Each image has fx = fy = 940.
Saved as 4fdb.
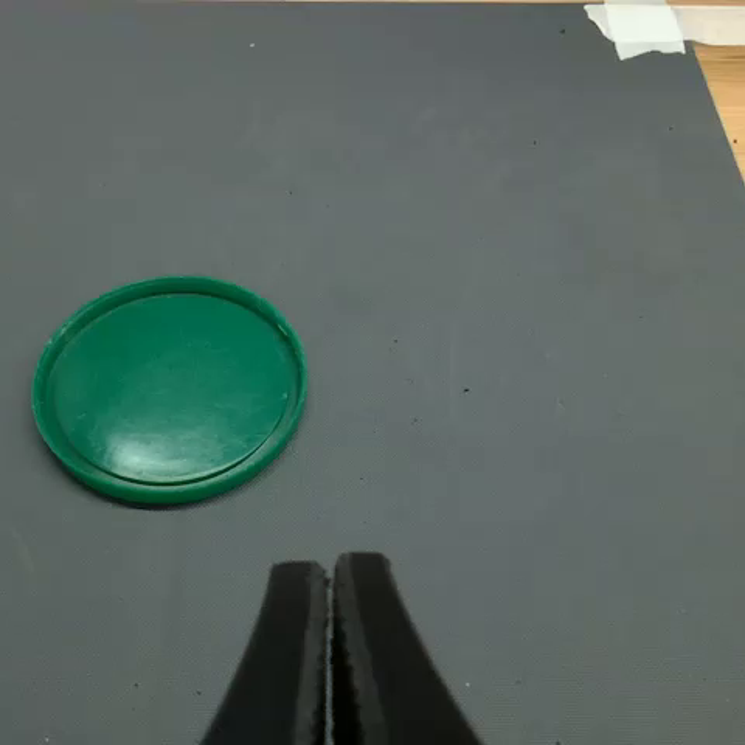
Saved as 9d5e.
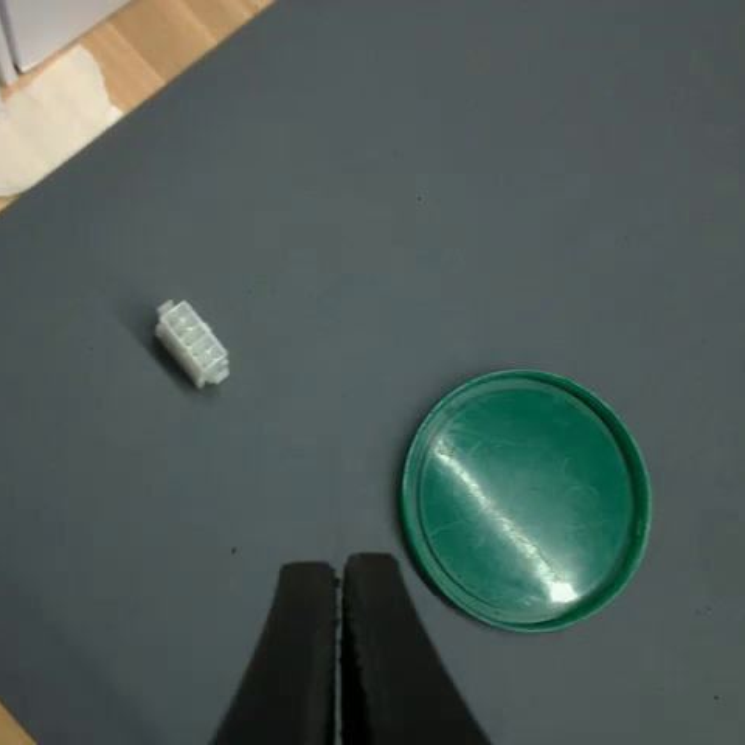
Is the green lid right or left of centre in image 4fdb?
Left.

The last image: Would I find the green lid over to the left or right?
Right.

